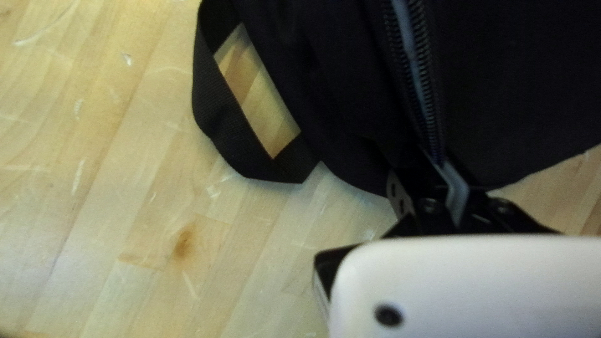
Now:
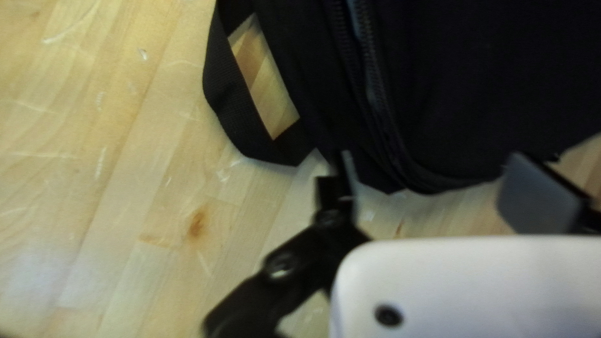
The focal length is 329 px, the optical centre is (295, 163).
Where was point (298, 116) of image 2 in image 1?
[298, 130]
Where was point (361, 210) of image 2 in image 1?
[363, 228]
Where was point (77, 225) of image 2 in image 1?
[50, 244]
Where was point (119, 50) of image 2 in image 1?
[100, 55]
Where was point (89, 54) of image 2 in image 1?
[67, 58]
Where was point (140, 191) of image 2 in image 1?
[121, 207]
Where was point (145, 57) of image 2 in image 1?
[129, 63]
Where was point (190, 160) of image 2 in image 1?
[177, 174]
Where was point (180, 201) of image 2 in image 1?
[165, 218]
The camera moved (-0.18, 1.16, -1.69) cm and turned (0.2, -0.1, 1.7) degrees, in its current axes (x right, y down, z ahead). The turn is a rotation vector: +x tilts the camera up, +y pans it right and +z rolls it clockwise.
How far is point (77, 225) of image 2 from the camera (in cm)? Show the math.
Same point in image 1: (50, 244)
Lens distortion: small
With the camera's turn undone = (50, 244) rotated by (-0.2, 0.1, -1.7) degrees = (53, 252)
Parallax in y = 252 − 225 = 27 px
Pixels from centre = 252 − 163 = 89 px
Depth = (focal length × move down − pixels from centre × move ahead) ÷ parallax = (329 × 1.16 − 89 × (-1.69)) ÷ 27 = (381.64 − (-150.41)) ÷ 27 = 532.05 ÷ 27 = 19.7 cm
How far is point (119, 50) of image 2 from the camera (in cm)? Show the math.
Same point in image 1: (100, 55)
Lens distortion: small
With the camera's turn undone = (100, 55) rotated by (-0.2, 0.1, -1.7) degrees = (98, 62)
Parallax in x = 98 − 119 = -21 px
Pixels from centre = 98 − 295 = -197 px
Depth = (focal length × move right − pixels from centre × move ahead) ÷ parallax = (329 × (-0.18) − (-197) × (-1.69)) ÷ (-21) = (-59.22 − 332.93) ÷ (-21) = -392.15 ÷ (-21) = 18.7 cm
